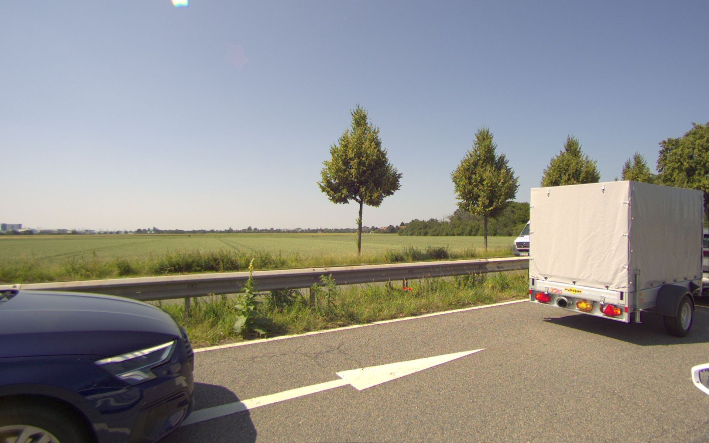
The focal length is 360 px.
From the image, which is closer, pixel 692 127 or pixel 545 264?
pixel 545 264

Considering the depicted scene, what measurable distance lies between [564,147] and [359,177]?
25454mm

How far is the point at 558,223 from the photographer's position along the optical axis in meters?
5.35

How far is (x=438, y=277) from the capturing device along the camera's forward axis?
27.5ft

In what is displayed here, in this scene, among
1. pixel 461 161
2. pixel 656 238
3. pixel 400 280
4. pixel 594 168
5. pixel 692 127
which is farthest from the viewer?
pixel 692 127

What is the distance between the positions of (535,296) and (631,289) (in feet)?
4.23

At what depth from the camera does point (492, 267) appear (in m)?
8.38

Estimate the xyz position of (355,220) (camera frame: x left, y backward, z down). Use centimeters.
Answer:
(9, -2411, -25)

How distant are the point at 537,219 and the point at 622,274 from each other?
1.33m

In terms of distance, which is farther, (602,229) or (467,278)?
(467,278)

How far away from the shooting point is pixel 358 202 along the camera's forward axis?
2407 centimetres

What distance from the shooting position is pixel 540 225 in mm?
5601

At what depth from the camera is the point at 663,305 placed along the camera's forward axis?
4951mm

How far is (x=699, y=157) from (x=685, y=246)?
6369 cm

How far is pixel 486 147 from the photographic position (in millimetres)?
29505

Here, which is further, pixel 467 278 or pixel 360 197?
pixel 360 197

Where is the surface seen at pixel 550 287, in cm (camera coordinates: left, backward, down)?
(-292, -548, 91)

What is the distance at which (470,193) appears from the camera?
29192 millimetres

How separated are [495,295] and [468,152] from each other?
2501 cm

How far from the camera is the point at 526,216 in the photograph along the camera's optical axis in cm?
578

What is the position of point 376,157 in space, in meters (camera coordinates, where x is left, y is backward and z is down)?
(-1.21, -23.08, -4.04)

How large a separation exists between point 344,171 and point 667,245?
18.5 metres

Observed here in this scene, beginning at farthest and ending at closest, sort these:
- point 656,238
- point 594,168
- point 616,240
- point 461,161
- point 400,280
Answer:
point 594,168 > point 461,161 > point 400,280 > point 656,238 > point 616,240
